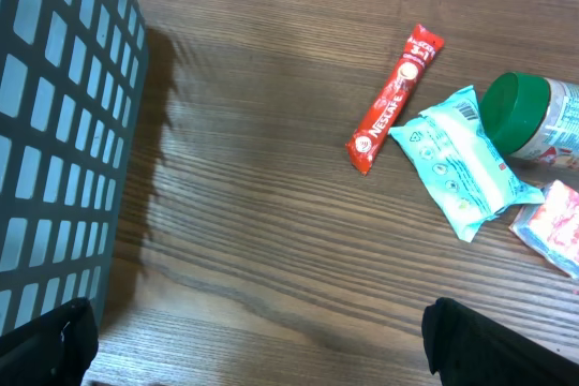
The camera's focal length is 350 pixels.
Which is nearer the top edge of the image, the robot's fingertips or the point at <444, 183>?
the point at <444, 183>
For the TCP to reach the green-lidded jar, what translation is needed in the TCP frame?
216 mm to the right, 10 mm up and 195 mm forward
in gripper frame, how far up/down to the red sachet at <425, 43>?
55 mm up
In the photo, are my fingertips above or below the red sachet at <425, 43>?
below
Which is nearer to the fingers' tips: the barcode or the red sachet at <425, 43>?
the barcode
